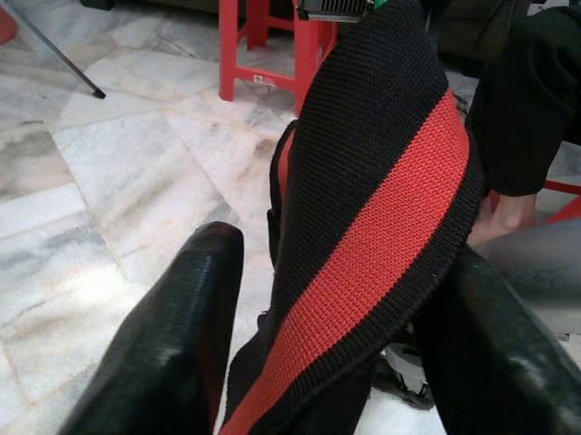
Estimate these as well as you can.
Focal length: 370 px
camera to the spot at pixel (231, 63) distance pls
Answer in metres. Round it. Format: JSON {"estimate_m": 1.16}
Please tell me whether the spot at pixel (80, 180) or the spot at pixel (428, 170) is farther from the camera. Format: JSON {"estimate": "spot at pixel (80, 180)"}
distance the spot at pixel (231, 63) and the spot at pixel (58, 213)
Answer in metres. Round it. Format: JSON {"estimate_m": 0.67}
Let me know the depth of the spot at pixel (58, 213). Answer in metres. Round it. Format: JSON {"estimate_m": 0.96}
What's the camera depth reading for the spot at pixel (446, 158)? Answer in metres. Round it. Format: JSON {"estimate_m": 0.07}
